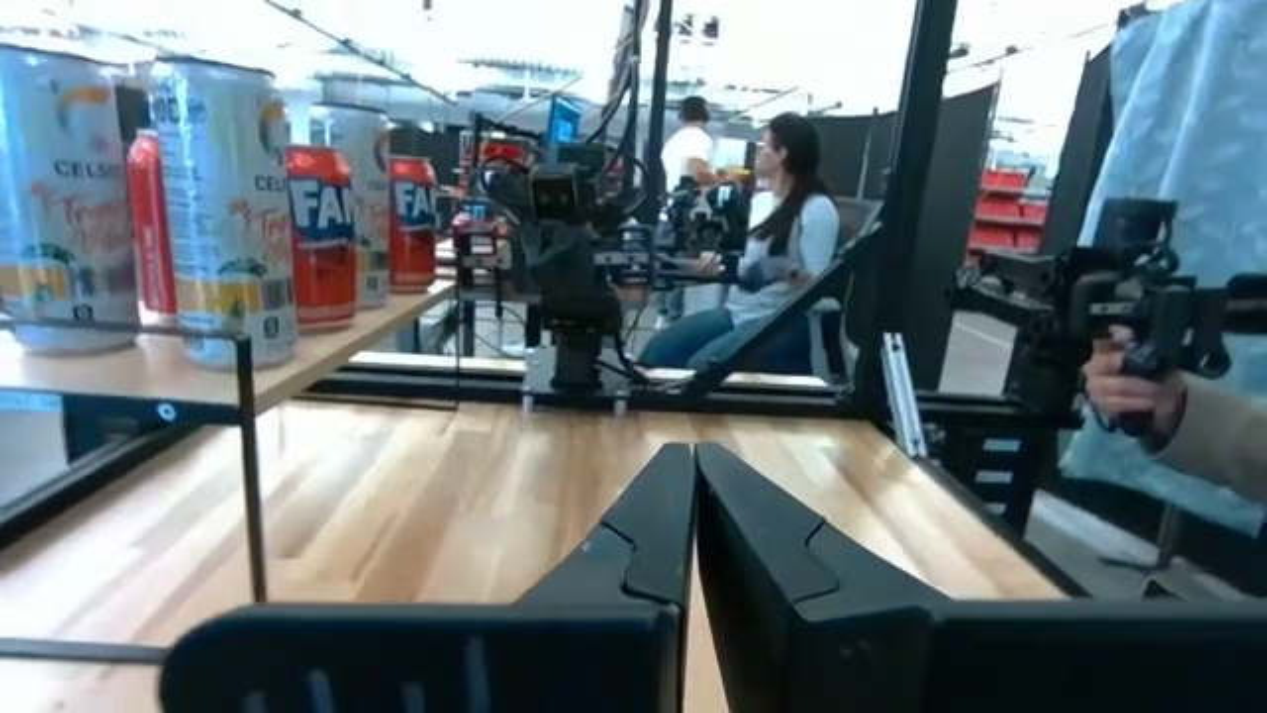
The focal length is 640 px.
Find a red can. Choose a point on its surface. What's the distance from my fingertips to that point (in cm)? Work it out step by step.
Where the fingertips would meet: pixel (697, 474), depth ~ 11.0 cm
Red can: pixel (319, 171), depth ~ 40.9 cm
Forward = object depth - fingertip depth = 40.9 - 11.0 = 29.9 cm
Right of the fingertips ~ -21.4 cm
Down from the fingertips ~ -14.2 cm
Straight-line distance = sqrt(forward**2 + right**2 + down**2) = sqrt(29.9**2 + (-21.4)**2 + (-14.2)**2) = 39.4 cm
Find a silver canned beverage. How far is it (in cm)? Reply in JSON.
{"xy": [218, 109], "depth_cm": 31.0}
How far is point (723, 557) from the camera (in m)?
0.083
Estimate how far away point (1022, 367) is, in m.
0.857
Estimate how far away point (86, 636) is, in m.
0.350
